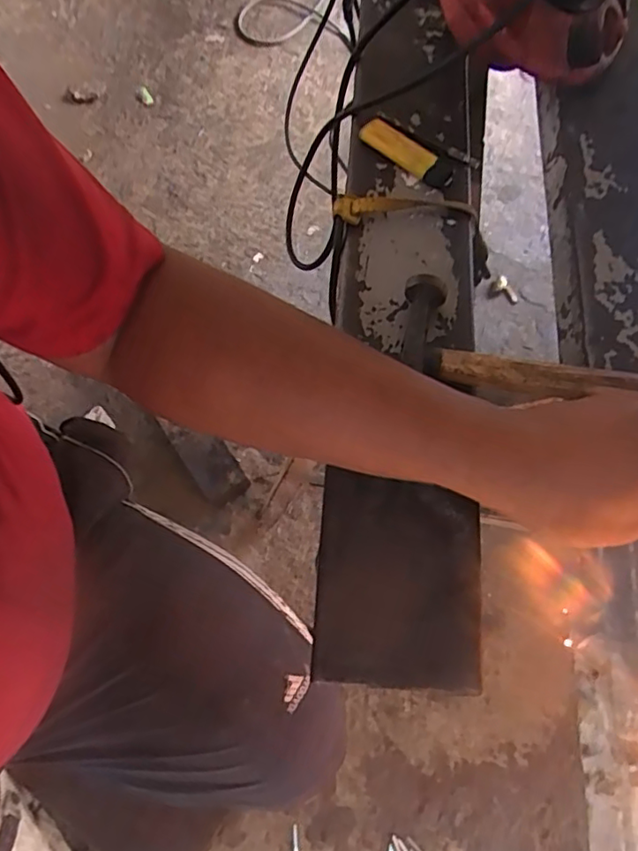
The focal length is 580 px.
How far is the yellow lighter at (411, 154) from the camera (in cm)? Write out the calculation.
Endpoints: (361, 126), (451, 180)
Real size ≈ 8.3 cm
Size in the image = √((451 - 361)² + (180 - 126)²) = 105 px
Distance from the camera = focal length × real size / size in the image = 580 × 8.3 / 105 = 45.8 cm
